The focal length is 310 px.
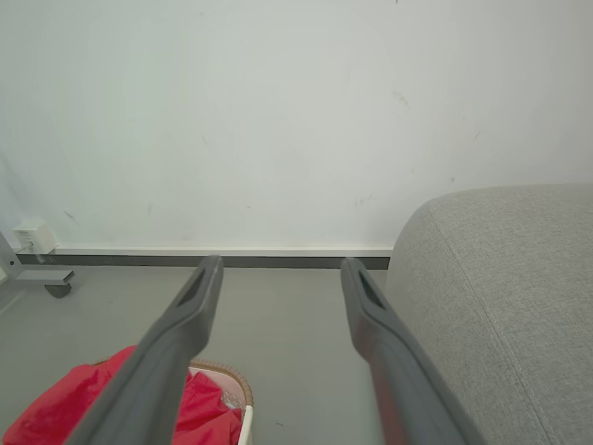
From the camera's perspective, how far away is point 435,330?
311 millimetres

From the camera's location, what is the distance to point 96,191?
809 millimetres

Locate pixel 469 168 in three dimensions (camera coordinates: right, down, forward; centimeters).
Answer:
(37.6, -11.7, 67.3)

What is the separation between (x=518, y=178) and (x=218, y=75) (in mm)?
680

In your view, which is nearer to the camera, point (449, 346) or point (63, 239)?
point (449, 346)

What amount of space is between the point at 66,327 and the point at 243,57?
0.775 m

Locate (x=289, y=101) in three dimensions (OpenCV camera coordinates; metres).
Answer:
(-0.016, -0.251, 0.649)

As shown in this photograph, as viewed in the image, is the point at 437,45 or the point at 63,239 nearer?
the point at 437,45

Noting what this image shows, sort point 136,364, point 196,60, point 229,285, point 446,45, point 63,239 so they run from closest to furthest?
1. point 136,364
2. point 446,45
3. point 196,60
4. point 229,285
5. point 63,239

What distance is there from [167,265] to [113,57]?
551 mm

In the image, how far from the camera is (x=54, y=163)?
0.781m

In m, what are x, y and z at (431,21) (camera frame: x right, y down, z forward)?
(0.238, -0.355, 0.554)

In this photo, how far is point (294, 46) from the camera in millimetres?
599

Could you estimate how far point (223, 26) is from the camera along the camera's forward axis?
1.950ft

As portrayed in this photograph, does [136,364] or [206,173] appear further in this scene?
[206,173]

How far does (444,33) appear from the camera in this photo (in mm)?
561

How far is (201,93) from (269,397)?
0.633m

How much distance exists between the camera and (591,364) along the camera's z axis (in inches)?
7.76

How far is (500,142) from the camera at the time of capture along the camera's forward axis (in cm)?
64.0

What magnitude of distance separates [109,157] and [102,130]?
0.068 m

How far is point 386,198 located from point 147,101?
1.929ft

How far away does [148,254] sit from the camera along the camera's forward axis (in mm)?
883

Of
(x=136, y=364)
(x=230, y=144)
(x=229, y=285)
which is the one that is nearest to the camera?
(x=136, y=364)
